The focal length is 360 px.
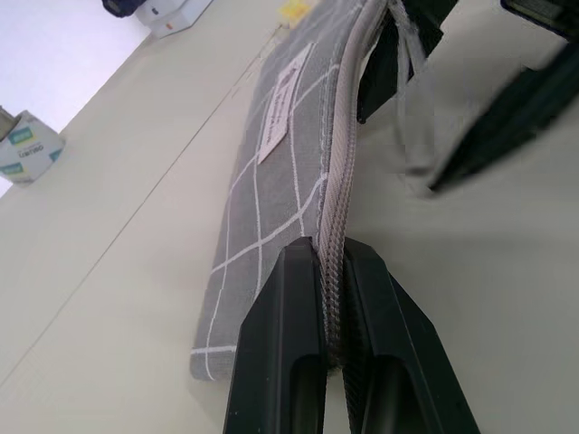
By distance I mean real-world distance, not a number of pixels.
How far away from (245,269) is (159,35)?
60.2 centimetres

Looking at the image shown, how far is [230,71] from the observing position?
1.235ft

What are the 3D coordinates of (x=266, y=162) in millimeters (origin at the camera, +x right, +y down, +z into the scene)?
(-10, -26, 163)

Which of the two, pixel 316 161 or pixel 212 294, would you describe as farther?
pixel 212 294

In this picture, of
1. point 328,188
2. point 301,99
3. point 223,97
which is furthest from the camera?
point 223,97

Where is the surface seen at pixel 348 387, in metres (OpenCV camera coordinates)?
(0.012, 0.034, 0.071)

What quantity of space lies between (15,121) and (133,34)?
0.928ft

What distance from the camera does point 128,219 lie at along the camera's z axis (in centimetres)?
31.0

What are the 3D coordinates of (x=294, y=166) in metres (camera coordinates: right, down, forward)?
(0.002, -0.019, 0.132)

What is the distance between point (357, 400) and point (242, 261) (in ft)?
0.309

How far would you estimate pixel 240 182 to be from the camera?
0.640 feet

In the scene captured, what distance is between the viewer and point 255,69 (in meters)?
0.347

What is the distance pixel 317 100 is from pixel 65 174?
1.487 feet

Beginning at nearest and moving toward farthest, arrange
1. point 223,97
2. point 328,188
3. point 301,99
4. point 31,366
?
point 328,188, point 301,99, point 31,366, point 223,97

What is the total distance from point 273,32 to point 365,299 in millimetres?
374

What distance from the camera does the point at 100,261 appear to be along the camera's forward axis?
0.963 ft

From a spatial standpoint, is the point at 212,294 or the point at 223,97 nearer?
the point at 212,294

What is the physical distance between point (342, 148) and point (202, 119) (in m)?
0.276

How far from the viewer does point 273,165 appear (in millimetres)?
154

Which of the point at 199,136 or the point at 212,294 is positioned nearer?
the point at 212,294

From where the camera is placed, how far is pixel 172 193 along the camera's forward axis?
0.971ft

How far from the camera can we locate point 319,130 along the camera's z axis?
0.116 meters

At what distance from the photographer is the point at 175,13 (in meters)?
0.534
